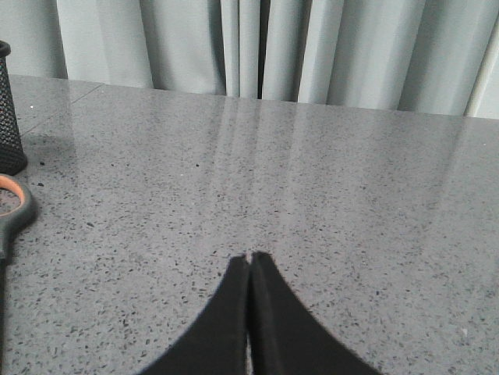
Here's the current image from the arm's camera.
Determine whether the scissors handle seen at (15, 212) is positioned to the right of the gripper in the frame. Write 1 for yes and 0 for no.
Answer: 0
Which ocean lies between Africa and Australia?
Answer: The Indian Ocean lies between Africa and Australia.
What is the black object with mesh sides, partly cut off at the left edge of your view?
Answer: a mesh holder, like a pen cup
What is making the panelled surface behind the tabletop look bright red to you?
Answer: It isn't red; the panelled surface at the back is white or very pale.
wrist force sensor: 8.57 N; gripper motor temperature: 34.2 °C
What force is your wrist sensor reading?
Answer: 8.57 N
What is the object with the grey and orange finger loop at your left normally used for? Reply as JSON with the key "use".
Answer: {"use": "cutting things such as paper"}
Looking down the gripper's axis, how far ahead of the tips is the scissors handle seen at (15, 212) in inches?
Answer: 5.2
